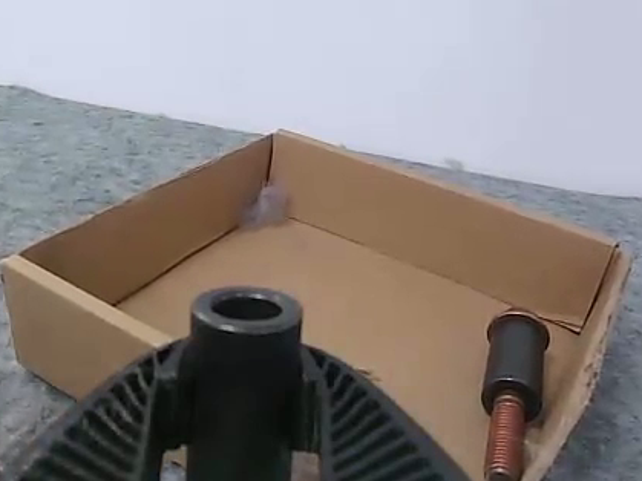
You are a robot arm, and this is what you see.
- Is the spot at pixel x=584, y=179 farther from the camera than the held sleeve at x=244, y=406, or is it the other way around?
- The spot at pixel x=584, y=179.
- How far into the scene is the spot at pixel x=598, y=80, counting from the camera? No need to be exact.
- About 0.39 m.
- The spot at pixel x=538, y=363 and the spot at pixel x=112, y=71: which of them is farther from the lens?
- The spot at pixel x=112, y=71.
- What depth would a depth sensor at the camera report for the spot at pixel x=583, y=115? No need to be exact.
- About 0.40 m.
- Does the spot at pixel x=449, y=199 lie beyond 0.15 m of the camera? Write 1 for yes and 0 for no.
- 1
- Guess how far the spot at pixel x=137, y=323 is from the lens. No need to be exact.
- About 0.18 m.
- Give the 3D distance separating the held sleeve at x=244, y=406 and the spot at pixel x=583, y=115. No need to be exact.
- About 0.35 m.
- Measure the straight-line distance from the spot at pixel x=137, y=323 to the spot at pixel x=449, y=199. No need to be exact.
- About 0.14 m.
